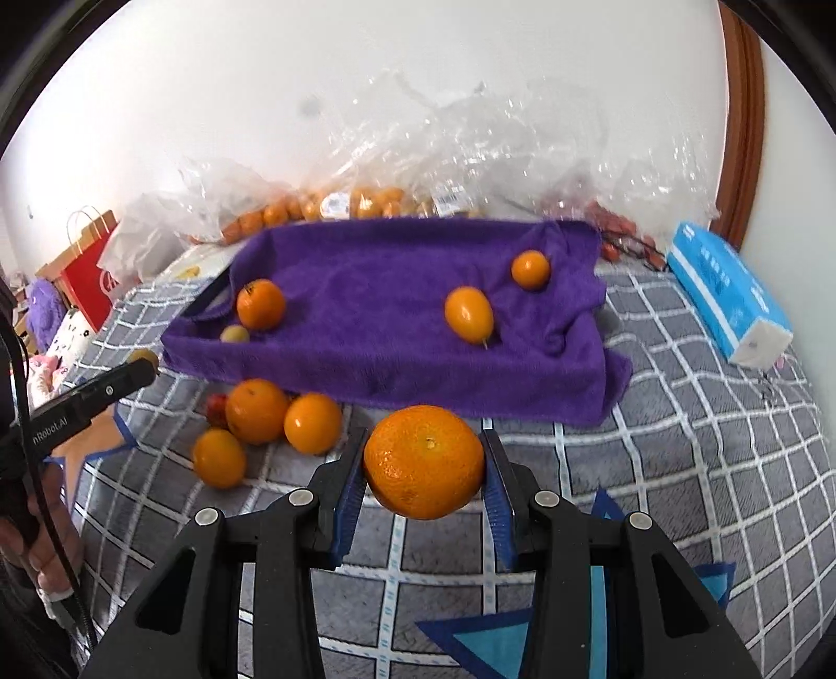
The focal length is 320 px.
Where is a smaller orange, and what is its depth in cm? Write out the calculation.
Location: (529, 269)
Endpoints: (517, 256), (546, 284)
Size in pixels = √((546 - 517)² + (284 - 256)²) = 40 px
True size ≈ 3.3 cm
Distance = focal length × true size / size in pixels = 320 × 3.3 / 40 = 26.4 cm
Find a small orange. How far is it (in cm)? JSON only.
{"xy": [314, 418], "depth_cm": 15.9}
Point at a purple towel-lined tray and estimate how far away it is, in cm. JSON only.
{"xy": [364, 333], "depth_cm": 23.6}
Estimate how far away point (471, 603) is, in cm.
10.6
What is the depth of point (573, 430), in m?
0.17
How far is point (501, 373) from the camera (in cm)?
16.4
